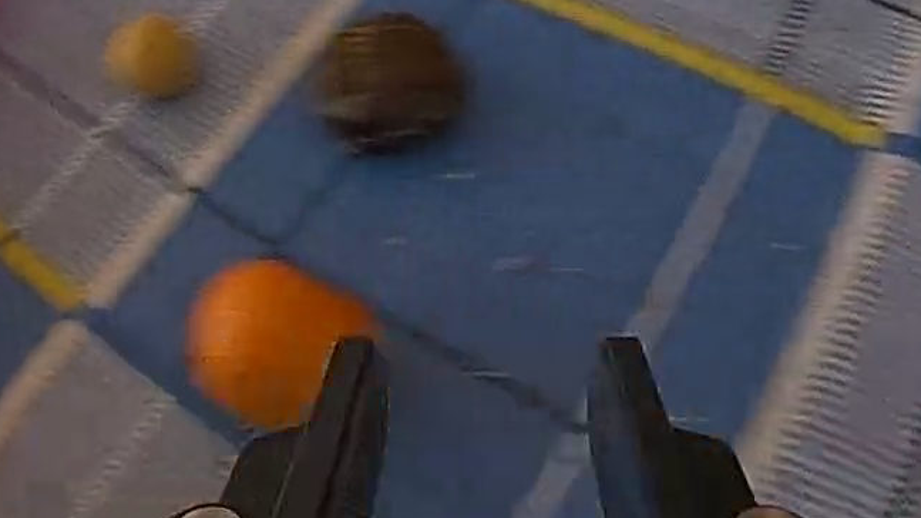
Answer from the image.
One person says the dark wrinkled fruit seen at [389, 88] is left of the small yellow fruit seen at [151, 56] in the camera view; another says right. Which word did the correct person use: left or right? right
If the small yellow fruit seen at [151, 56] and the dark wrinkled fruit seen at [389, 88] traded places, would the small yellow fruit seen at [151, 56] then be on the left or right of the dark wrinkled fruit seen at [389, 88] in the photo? right
